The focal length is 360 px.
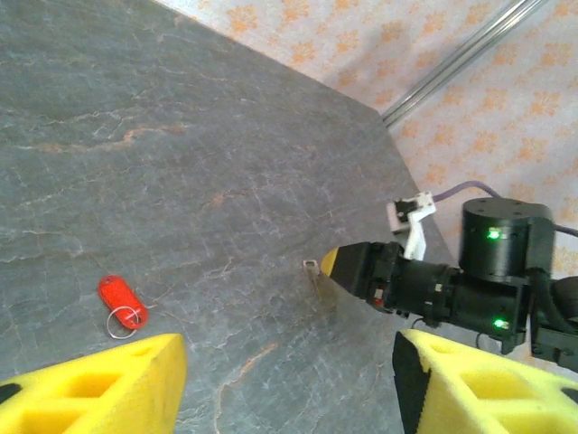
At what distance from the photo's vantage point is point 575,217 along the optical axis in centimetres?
64.7

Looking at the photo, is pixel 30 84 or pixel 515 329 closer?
pixel 515 329

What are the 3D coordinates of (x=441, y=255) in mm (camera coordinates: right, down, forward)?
(316, 76, 715)

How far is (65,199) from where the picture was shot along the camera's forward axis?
29.3 centimetres

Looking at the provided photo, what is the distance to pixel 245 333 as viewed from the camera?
338 millimetres

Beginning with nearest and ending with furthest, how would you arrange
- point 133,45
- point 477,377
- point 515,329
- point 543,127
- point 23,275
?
point 477,377 → point 23,275 → point 515,329 → point 133,45 → point 543,127

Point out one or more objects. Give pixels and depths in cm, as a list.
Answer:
- red tag [118, 295]: 27.9 cm

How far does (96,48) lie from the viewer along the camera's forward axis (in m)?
0.400

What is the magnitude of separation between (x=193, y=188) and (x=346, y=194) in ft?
0.944

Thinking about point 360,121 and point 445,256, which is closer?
point 445,256

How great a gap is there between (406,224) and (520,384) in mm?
332

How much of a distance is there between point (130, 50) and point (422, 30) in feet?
1.939

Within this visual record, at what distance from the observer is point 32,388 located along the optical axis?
6.6cm

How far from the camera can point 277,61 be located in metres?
0.684

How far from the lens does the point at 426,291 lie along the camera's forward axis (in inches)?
13.27

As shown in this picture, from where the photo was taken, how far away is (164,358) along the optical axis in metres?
0.080

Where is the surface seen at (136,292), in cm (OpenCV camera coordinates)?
(-12.2, 6.2, 29.3)

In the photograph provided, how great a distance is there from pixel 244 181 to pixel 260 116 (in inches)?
5.95
